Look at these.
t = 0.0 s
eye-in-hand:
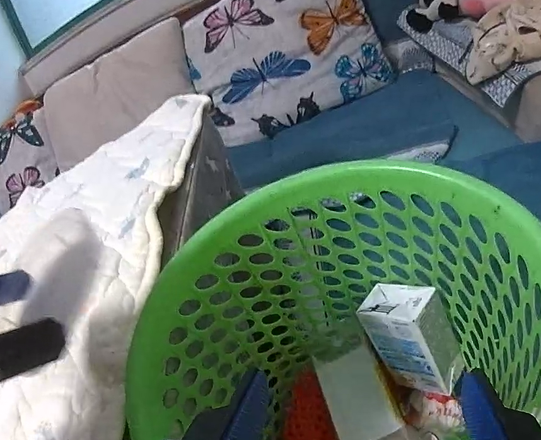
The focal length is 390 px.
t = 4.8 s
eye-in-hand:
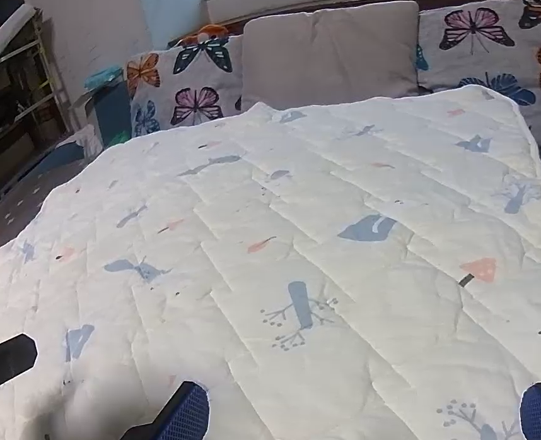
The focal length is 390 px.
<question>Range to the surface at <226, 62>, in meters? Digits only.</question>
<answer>1.27</answer>
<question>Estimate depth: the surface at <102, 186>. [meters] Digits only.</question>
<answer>0.61</answer>
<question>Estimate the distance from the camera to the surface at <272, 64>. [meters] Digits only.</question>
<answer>1.20</answer>
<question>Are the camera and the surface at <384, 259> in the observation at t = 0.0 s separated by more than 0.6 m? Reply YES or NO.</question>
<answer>NO.</answer>
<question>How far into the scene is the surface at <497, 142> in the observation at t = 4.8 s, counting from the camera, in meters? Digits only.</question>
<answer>0.38</answer>
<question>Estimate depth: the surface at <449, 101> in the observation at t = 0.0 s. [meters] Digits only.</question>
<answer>0.92</answer>
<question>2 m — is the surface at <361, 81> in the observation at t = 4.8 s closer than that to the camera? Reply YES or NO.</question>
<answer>YES.</answer>
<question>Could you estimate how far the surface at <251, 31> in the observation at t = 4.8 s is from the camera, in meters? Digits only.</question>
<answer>1.23</answer>
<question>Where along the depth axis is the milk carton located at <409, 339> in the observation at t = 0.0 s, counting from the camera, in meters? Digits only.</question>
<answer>0.29</answer>
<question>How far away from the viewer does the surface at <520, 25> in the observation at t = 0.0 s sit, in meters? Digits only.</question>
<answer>0.61</answer>
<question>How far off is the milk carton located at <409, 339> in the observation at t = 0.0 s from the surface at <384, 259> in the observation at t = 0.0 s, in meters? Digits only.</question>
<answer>0.07</answer>
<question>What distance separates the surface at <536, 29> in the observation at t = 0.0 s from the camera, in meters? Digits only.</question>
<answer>0.58</answer>
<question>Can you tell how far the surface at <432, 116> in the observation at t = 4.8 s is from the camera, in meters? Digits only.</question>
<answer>0.48</answer>
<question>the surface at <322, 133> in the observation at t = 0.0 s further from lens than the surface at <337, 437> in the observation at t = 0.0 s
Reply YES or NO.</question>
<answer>YES.</answer>
